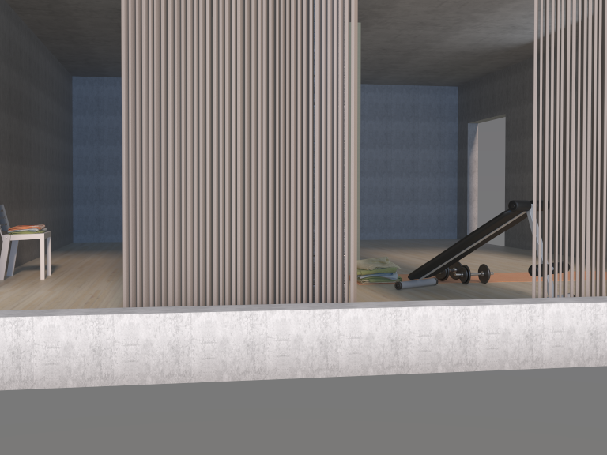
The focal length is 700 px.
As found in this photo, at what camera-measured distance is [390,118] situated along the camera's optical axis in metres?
12.5

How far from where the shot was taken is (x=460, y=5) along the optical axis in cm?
730

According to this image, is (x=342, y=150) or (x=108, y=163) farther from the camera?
(x=108, y=163)

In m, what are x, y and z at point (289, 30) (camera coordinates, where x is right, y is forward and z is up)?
(-0.07, 3.33, 0.94)

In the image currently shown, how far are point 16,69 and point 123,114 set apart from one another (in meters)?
5.08

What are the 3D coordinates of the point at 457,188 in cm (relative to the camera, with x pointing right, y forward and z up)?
(279, 1279, 71)

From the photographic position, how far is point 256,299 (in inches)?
133

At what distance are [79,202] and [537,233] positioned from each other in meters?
8.51

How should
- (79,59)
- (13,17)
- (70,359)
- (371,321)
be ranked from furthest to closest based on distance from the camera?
(79,59) > (13,17) > (371,321) > (70,359)

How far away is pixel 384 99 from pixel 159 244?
31.9 ft

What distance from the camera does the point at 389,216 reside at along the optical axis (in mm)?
12585

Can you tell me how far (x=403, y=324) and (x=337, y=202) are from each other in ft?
2.18

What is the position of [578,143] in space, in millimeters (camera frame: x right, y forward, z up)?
(1405, 3605, 431)

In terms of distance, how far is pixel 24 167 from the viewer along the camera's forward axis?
26.0ft

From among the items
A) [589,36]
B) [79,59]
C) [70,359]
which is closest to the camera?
[70,359]

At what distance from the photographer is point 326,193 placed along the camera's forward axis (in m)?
3.41

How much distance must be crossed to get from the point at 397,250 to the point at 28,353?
294 inches

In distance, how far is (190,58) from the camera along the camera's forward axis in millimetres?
3247

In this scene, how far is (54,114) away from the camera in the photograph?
9839 millimetres

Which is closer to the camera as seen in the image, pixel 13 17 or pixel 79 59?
pixel 13 17

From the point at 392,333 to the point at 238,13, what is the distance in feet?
5.46

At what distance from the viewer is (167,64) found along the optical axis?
326 cm

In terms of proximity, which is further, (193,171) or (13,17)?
(13,17)
